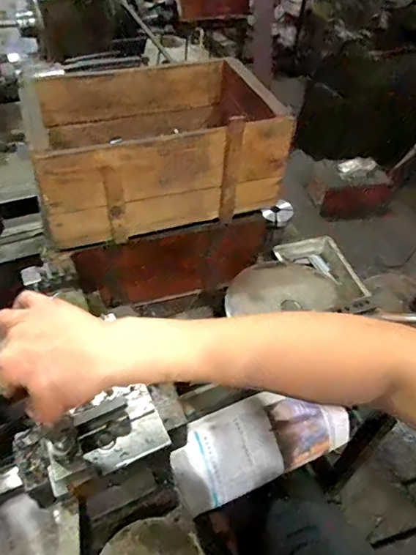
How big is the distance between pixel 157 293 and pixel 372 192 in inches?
70.14

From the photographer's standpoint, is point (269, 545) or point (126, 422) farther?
point (269, 545)

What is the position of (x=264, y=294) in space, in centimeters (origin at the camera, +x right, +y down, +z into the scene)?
(8.2, 2.5, 64.4)

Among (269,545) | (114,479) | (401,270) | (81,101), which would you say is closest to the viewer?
(114,479)

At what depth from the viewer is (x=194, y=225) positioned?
2.293 feet

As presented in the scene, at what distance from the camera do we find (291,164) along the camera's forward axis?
7.232 feet

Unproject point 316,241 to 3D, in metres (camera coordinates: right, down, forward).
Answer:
(0.217, -0.072, 0.879)

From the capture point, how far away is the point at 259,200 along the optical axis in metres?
0.716

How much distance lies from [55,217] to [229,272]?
0.328 m

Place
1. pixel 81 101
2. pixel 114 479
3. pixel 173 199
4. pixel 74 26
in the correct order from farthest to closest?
pixel 74 26 → pixel 81 101 → pixel 173 199 → pixel 114 479

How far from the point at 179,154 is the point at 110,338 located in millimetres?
335

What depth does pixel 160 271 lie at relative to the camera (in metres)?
0.783

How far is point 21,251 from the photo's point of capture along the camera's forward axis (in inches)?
35.39

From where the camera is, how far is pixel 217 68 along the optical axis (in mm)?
753

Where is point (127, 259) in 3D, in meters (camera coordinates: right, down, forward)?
(-0.140, -0.031, 0.762)

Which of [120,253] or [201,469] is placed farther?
[120,253]

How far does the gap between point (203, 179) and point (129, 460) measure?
15.38 inches

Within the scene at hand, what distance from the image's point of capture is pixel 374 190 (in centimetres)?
224.2

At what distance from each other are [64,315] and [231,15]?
8.339 ft

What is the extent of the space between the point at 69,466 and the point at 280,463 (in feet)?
1.111

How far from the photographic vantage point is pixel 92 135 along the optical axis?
0.758 m

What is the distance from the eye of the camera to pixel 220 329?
349 mm

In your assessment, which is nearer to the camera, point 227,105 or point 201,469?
point 201,469
